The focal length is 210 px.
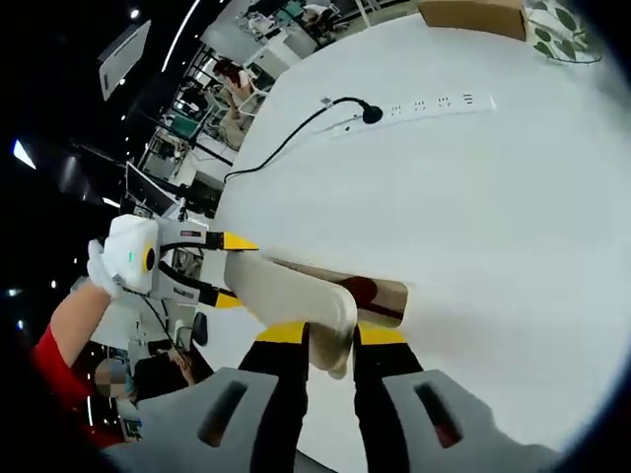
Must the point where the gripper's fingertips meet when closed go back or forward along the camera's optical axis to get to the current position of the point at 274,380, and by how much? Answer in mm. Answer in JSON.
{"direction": "back", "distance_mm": 74}

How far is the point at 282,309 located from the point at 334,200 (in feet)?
0.672

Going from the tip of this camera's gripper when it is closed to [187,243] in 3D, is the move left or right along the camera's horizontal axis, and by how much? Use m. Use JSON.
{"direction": "left", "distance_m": 0.173}

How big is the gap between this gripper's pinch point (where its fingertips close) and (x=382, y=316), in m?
0.095

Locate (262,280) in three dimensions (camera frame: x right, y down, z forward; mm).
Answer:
(-59, 47, 184)

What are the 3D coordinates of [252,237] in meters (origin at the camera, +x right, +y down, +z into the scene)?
(-0.157, 0.017, 0.428)

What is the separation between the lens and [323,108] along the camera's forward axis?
324mm

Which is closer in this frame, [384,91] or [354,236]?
[354,236]

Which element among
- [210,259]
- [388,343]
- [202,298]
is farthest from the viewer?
[210,259]

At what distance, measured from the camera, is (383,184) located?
273 millimetres

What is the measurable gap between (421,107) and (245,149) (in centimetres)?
58.0

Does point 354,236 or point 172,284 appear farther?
point 354,236

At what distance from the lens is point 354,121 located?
349 millimetres

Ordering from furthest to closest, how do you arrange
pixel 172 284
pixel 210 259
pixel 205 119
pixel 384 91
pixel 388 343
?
pixel 205 119, pixel 210 259, pixel 384 91, pixel 172 284, pixel 388 343

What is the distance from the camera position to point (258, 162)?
53.3 cm

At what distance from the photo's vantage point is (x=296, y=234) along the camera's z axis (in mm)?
347

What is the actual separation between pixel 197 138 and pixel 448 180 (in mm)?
2163

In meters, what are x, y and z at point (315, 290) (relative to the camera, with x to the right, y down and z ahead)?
(-0.007, 0.039, 0.129)

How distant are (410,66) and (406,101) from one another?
0.409ft

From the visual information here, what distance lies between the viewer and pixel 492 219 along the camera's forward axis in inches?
6.79

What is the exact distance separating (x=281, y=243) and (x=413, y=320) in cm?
25.2

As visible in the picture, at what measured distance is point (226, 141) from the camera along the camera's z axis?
1.905 meters

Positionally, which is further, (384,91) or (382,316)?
(384,91)

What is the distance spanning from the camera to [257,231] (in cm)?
42.4

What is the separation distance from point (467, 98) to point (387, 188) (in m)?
0.208

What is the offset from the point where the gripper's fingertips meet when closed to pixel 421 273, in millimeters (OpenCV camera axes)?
(92, -8, 81)

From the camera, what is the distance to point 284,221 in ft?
1.234
